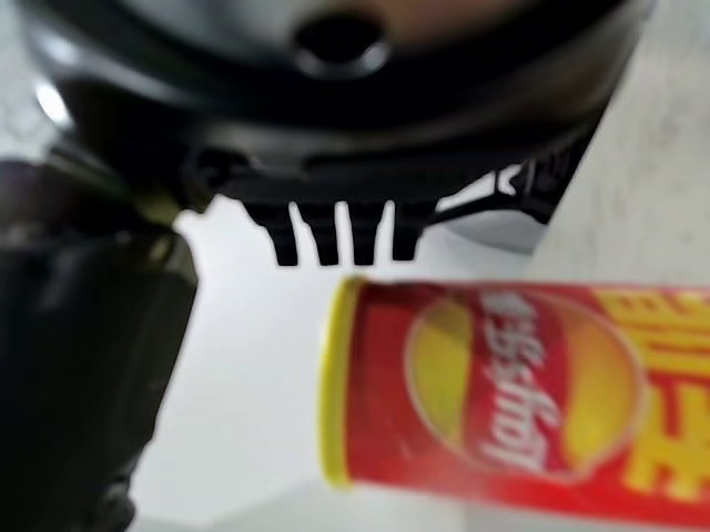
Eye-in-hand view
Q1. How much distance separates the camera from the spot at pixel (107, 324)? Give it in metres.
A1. Approximately 0.063 metres.

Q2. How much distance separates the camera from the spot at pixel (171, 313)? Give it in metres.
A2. Approximately 0.074 metres.

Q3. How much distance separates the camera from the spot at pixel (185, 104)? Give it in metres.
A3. Approximately 0.052 metres.

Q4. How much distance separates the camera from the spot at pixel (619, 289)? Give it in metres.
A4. Approximately 0.104 metres.

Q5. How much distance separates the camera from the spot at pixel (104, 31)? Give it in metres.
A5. Approximately 0.045 metres.

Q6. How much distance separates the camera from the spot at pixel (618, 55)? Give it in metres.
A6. Approximately 0.048 metres.

